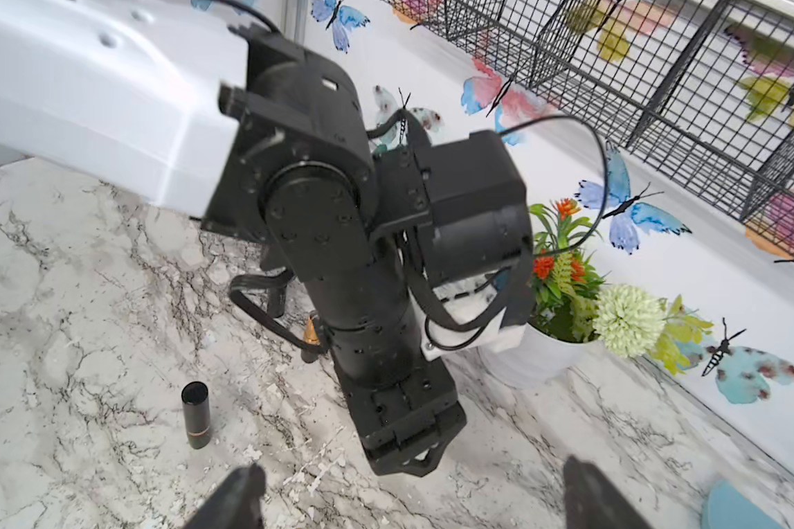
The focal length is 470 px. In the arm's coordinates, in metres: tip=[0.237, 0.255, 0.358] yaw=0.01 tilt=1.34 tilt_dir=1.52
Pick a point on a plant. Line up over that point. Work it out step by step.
Plant: at (565, 282)
Going straight down, the gripper lands: below the image
Gap right in the image ≈ 0.201 m
Gap up in the image ≈ 0.264 m
Image right, in the arm's axes = (cos(yaw), sin(yaw)) = (cos(0.01), sin(0.01)) = (1.000, 0.010)
Image up, in the arm's axes = (-sin(yaw), cos(yaw)) = (-0.010, 1.000)
Move = gap right × image right + gap up × image up = 0.201 × (1.000, 0.010) + 0.264 × (-0.010, 1.000) = (0.198, 0.266) m
Goal = tip + move = (0.237, 0.255) + (0.198, 0.266) = (0.435, 0.521) m
Distance to move = √(0.198² + 0.266²) = 0.332 m
Lined up before moving (within 0.02 m)? 0.332 ≥ 0.02, so no
